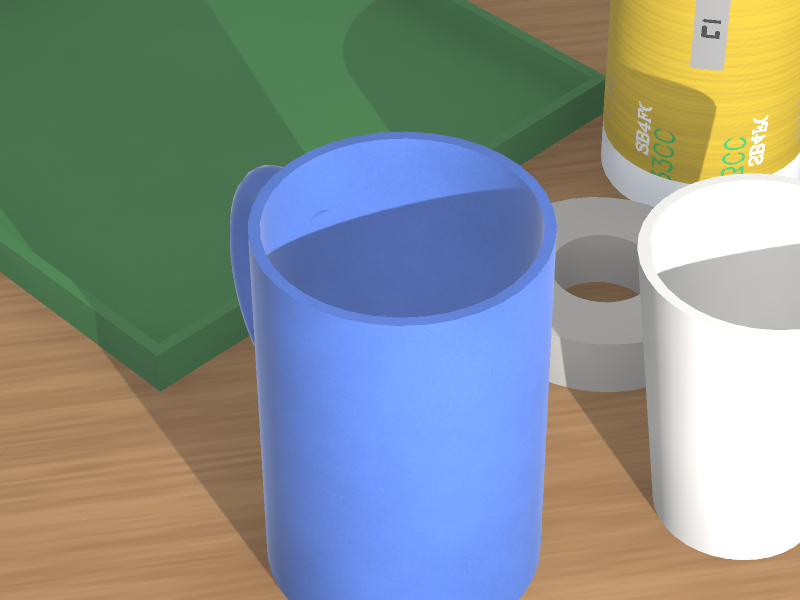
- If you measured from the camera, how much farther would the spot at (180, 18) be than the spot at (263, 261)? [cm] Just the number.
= 27.8
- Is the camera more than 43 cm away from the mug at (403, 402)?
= Yes.
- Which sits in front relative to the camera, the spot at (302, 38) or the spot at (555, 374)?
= spot at (555, 374)
